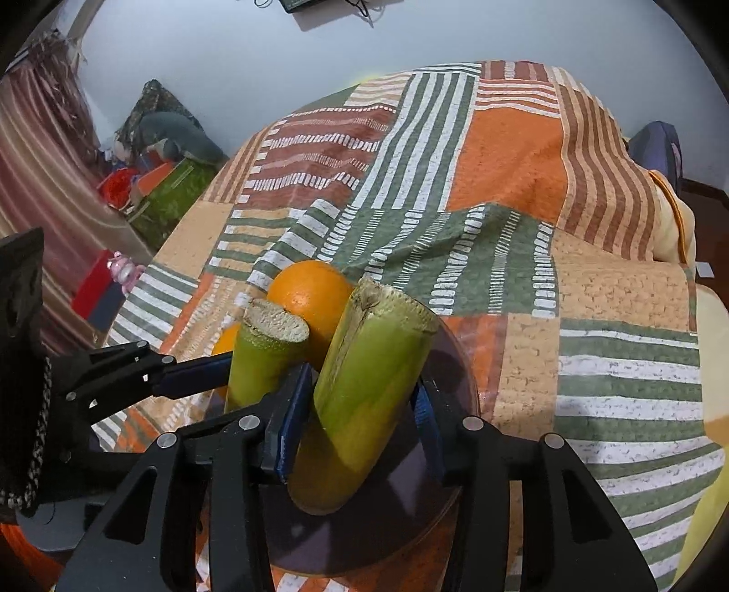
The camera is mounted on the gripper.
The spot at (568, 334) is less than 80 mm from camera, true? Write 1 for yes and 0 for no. 0
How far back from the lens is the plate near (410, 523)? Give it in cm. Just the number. 9.7
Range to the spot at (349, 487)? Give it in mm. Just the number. 97
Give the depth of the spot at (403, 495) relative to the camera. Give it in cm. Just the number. 11.0
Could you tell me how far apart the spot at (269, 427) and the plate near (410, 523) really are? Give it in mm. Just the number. 83
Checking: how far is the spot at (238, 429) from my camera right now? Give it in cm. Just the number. 7.3
